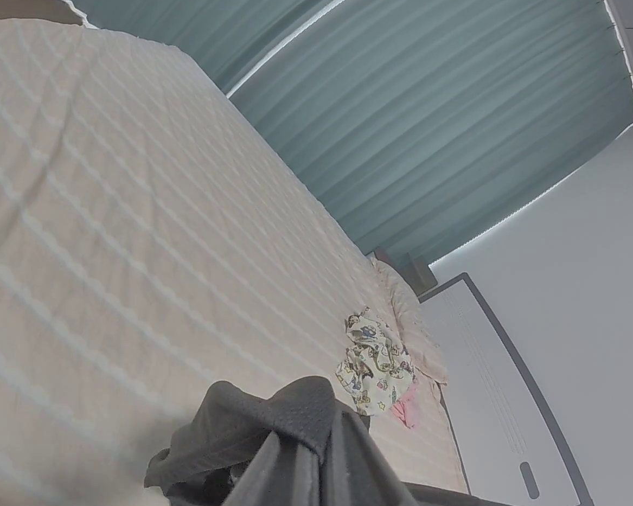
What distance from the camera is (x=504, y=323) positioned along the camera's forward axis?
130.2cm

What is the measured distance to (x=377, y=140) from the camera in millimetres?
1639

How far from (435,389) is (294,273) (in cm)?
100.0

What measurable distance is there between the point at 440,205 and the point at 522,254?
637mm

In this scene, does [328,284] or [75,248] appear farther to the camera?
[328,284]

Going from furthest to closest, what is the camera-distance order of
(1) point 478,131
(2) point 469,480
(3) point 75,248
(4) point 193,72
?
(1) point 478,131, (4) point 193,72, (2) point 469,480, (3) point 75,248

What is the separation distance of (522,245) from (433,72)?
1.204m

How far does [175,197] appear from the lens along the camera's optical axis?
0.537 metres

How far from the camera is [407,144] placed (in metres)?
1.641

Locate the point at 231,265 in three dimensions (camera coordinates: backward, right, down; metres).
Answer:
(-0.573, -0.178, 0.025)

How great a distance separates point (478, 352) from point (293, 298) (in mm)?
1133

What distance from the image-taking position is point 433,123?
5.132 ft

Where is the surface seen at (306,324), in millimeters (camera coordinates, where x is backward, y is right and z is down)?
(-682, -26, 177)

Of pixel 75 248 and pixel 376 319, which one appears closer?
pixel 75 248

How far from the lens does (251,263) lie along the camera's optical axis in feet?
2.096

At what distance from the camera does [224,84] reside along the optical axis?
1.457 metres

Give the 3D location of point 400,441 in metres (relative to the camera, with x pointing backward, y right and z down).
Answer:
(-0.705, 0.244, 0.551)

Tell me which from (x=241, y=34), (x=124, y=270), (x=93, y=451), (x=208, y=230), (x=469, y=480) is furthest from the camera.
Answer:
(x=241, y=34)

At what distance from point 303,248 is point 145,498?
0.806m

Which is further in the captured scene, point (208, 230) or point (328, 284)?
point (328, 284)

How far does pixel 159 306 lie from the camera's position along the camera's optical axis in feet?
1.222

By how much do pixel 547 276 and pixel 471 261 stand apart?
0.548 meters

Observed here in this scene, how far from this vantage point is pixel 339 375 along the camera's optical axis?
2.132 feet
